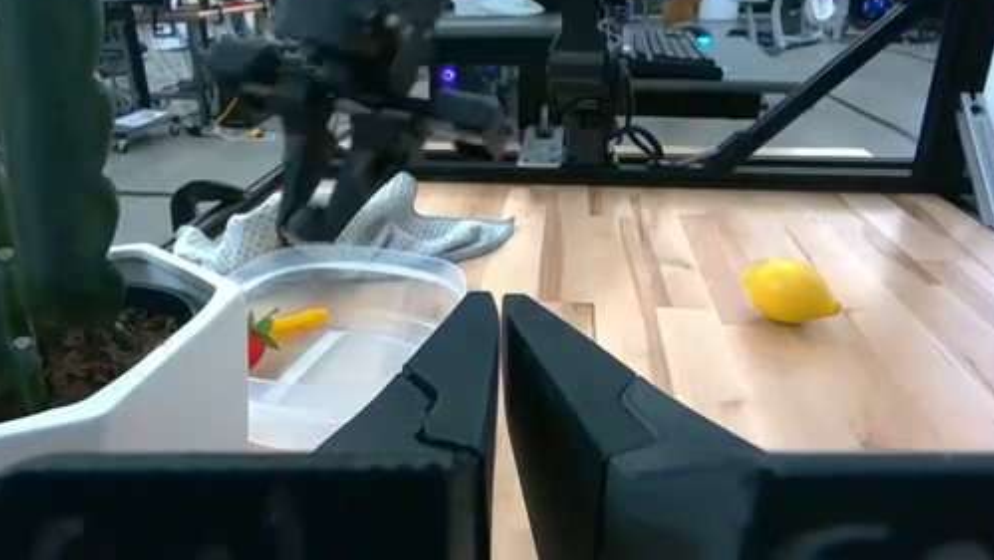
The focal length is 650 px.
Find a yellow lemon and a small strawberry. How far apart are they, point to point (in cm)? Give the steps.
Yellow lemon: pixel (785, 287), depth ≈ 47.1 cm
Small strawberry: pixel (263, 341), depth ≈ 46.4 cm
Gap across the image ≈ 38.2 cm
Depth gap = 47.1 - 46.4 = 0.7 cm
Total distance = √(gap across the image² + depth gap²) = √(38.2² + 0.7²) = 38.2 cm
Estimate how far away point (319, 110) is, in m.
0.375
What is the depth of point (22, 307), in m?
0.185
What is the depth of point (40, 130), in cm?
19.8
